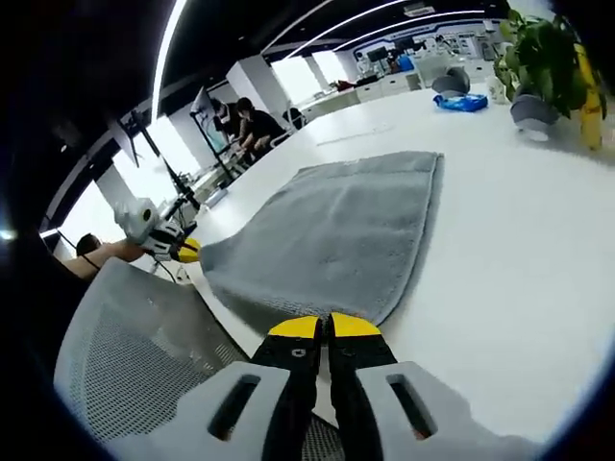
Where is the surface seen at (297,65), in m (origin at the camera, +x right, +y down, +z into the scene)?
(-0.645, -4.686, 4.664)

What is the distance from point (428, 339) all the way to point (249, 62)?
5221mm

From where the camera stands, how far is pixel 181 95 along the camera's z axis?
3.19 meters

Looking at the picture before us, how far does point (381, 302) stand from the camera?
16.6 cm

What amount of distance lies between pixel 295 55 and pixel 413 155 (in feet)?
21.81

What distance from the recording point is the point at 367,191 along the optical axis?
297 mm

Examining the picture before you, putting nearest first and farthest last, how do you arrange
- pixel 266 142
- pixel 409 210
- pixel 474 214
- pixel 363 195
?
pixel 474 214 → pixel 409 210 → pixel 363 195 → pixel 266 142

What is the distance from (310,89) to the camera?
16.614ft

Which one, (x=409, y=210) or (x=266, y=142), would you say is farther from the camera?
(x=266, y=142)

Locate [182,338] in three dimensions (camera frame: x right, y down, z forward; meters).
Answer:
(-0.166, 0.140, 0.175)

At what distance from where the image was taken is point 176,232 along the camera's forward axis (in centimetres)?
31.5

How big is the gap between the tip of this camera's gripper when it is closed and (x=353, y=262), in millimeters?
89

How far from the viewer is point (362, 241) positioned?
22.7 cm

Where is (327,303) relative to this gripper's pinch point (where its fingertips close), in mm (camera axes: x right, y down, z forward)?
(-3, 23, 62)

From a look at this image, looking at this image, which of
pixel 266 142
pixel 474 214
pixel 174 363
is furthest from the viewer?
pixel 266 142

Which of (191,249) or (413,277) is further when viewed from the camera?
(191,249)

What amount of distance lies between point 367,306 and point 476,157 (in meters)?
0.28

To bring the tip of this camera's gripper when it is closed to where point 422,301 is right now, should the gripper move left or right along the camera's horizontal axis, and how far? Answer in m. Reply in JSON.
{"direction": "right", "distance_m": 0.077}

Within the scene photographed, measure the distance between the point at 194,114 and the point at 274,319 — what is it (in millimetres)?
2266

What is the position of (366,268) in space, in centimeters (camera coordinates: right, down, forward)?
(4.8, 4.5, 19.8)

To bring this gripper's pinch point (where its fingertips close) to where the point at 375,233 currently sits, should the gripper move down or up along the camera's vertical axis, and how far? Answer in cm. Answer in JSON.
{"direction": "up", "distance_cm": 4.4}

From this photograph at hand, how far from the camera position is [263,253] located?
0.30 metres

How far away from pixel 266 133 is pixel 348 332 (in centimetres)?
247.2

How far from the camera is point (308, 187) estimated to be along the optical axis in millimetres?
404

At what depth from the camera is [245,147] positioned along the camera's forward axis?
2.23 m

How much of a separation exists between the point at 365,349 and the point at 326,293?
131mm

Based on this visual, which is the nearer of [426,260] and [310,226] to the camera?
[426,260]
